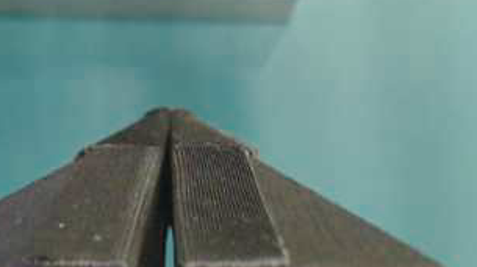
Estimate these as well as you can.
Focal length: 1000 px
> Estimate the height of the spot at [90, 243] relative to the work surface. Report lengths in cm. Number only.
22
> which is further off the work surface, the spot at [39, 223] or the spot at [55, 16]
spot at [39, 223]
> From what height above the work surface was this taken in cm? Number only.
30
